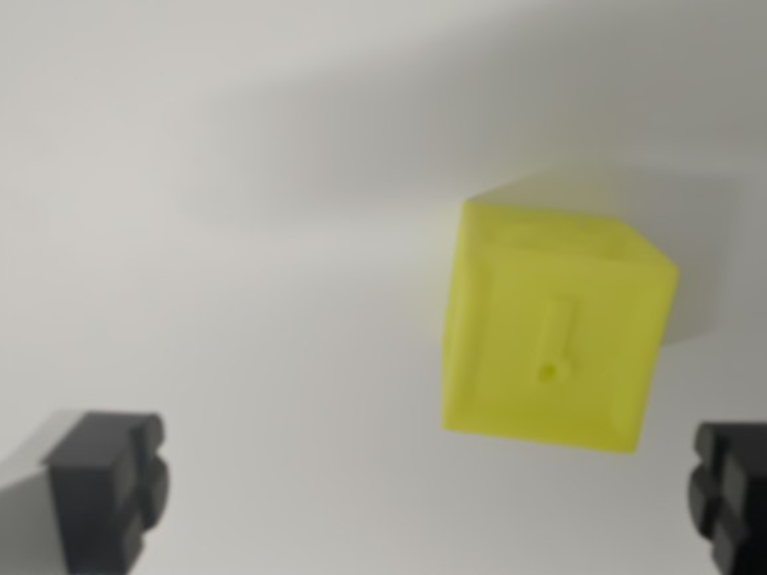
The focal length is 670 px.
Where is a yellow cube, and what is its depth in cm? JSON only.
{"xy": [561, 296], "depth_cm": 17.3}
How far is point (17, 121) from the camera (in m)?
0.211
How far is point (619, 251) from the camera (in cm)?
18.4
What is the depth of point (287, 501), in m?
0.252
